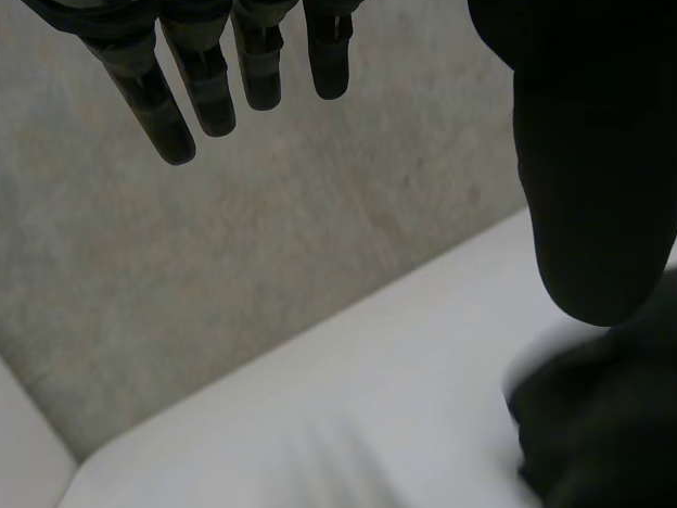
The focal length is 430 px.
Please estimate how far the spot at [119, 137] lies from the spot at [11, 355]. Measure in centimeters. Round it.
about 35 centimeters
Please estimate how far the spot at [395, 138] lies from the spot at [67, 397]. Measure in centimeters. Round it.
about 65 centimeters
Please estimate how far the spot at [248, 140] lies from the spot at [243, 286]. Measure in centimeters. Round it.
about 23 centimeters
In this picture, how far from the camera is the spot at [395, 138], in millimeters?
about 729 millimeters
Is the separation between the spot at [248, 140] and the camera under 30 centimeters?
no
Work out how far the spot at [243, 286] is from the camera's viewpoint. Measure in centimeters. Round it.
about 68 centimeters
